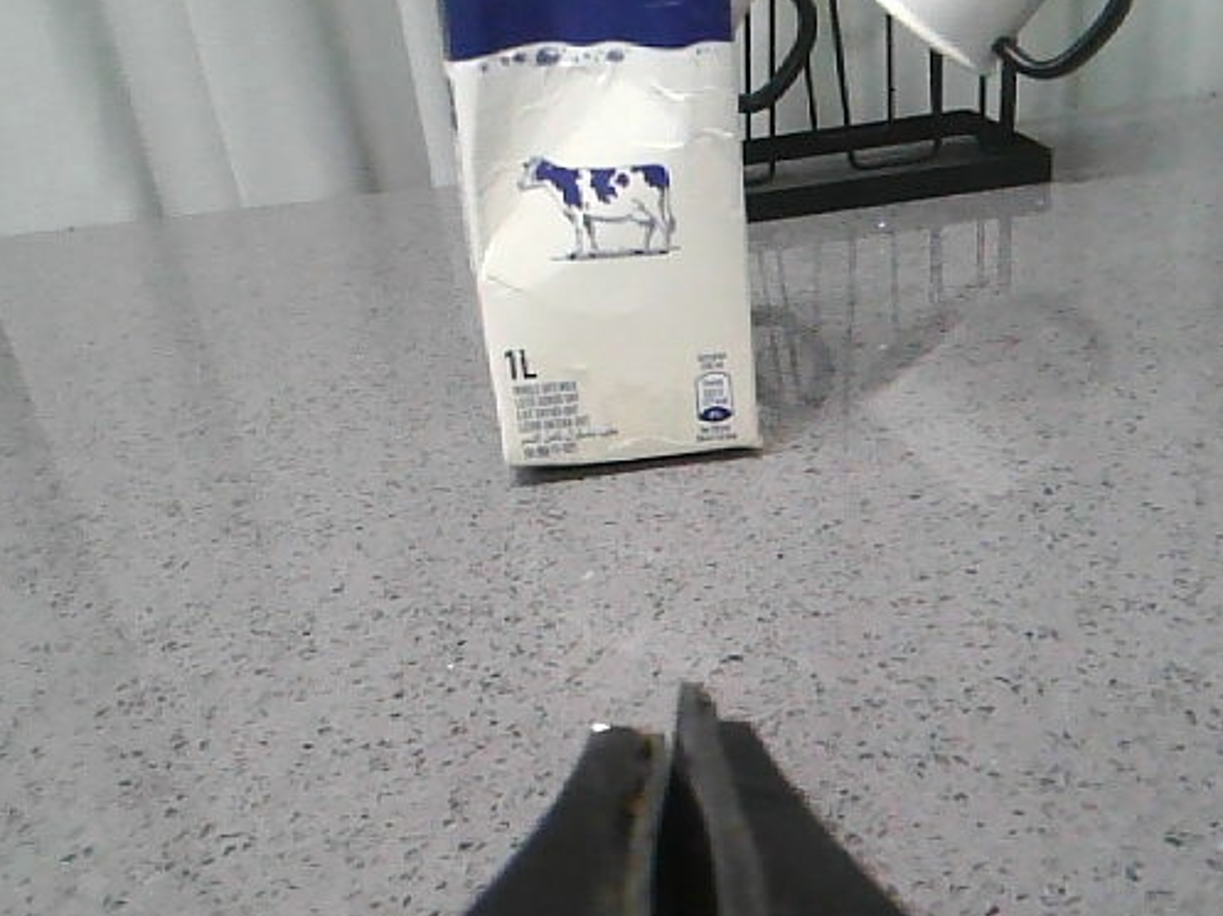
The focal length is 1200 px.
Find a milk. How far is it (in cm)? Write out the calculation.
Pixel: (601, 259)
Endpoints: (465, 231), (745, 218)
Apparent size = √((745 - 465)² + (231 - 218)²) = 280 px
Real size ≈ 7.3 cm
Distance from the camera = focal length × real size / apparent size = 1200 × 7.3 / 280 = 31.3 cm
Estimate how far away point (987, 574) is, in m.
0.274
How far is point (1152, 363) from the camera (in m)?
0.371
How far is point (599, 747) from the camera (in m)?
0.111
